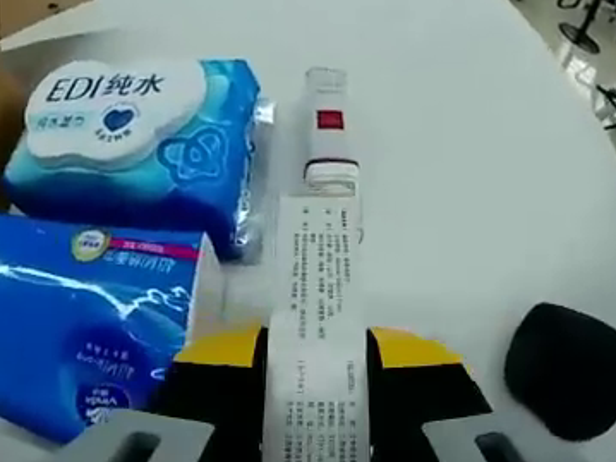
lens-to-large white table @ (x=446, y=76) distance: 32.1 centimeters
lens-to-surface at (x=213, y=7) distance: 35.3 centimeters
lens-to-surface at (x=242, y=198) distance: 19.5 centimeters
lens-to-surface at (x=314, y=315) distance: 10.1 centimeters
